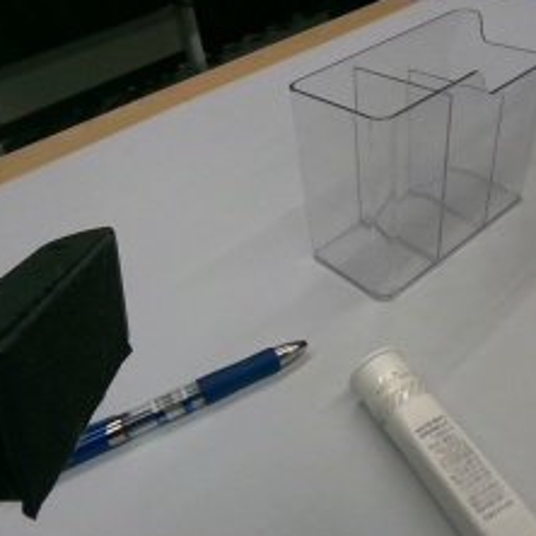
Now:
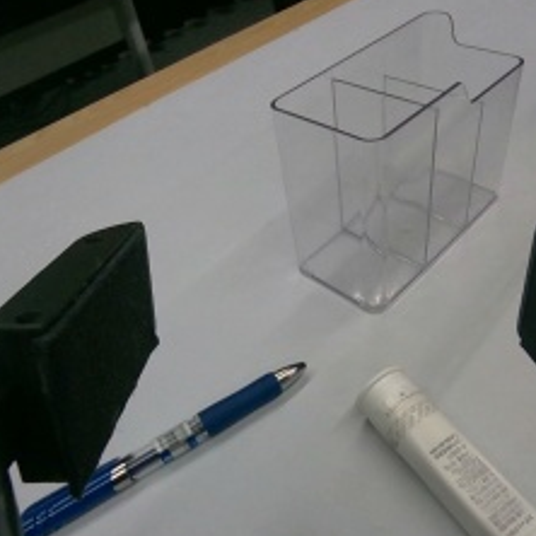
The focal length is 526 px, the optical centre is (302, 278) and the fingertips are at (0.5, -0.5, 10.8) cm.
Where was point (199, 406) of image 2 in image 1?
[198, 373]
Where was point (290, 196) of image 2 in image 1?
[307, 184]
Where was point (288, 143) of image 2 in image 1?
[306, 127]
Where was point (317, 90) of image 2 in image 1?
[338, 75]
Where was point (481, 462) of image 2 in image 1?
[467, 444]
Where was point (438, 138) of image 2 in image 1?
[452, 129]
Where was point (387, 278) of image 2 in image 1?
[399, 269]
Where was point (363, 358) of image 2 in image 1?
[366, 342]
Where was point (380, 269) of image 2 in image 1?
[393, 260]
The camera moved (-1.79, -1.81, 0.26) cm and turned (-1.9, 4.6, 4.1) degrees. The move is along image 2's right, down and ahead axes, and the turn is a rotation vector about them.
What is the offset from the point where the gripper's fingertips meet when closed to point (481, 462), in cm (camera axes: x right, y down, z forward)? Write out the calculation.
In image 1: (467, 444)
Lens distortion: small
Without the rotation = (467, 444) rotated by (1.9, -4.6, -4.1) degrees = (431, 411)
Shift in y = 411 - 462 = -51 px
Pixels from centre = 411 - 278 = 133 px
Depth = (focal length * move down - pixels from centre * move ahead) / shift = (526 * (-1.81) - 133 * 0.26) / (-51) = (-952.06 - 34.58) / (-51) = -986.64 / (-51) = 19.3 cm
Right of the camera = (x - centre x) * depth / focal length = (481 - 302) * 19.3 / 526 = 6.6 cm
Down from the camera = (y - centre y) * depth / focal length = (462 - 278) * 19.3 / 526 = 6.8 cm
From the fingertips = (right, down, depth) - fingertips = (6.6, 6.8, 19.3) - (0.5, -0.5, 10.8) = (6.1, 7.3, 8.5) cm
Between the fingers? no
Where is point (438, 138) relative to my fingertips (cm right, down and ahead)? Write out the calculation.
In image 1: (452, 129)
Lens distortion: small
Without the rotation = (452, 129) rotated by (1.9, -4.6, -4.1) degrees = (397, 104)
Shift in x = 397 - 438 = -41 px
Pixels from centre = 397 - 302 = 95 px
Depth = (focal length * move right - pixels from centre * move ahead) / shift = (526 * (-1.79) - 95 * 0.26) / (-41) = (-941.54 - 24.7) / (-41) = -966.24 / (-41) = 23.6 cm
Right of the camera = (x - centre x) * depth / focal length = (438 - 302) * 23.6 / 526 = 6.1 cm
Down from the camera = (y - centre y) * depth / focal length = (138 - 278) * 23.6 / 526 = -6.3 cm
From the fingertips = (right, down, depth) - fingertips = (6.1, -6.3, 23.6) - (0.5, -0.5, 10.8) = (5.6, -5.8, 12.8) cm
Between the fingers? no
